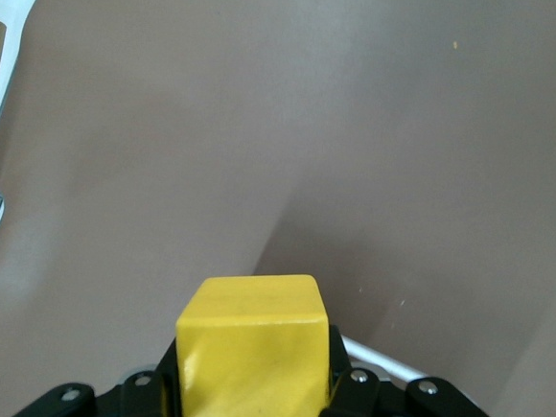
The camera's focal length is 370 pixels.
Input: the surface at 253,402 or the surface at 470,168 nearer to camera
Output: The surface at 253,402
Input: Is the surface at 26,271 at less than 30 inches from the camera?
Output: Yes
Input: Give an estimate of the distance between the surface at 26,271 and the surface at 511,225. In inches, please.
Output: 24 inches
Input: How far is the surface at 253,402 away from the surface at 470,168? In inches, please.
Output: 16 inches
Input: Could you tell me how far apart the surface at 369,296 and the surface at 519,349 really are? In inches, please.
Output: 8 inches
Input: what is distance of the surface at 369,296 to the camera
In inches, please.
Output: 18 inches
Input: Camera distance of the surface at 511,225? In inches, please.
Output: 17 inches
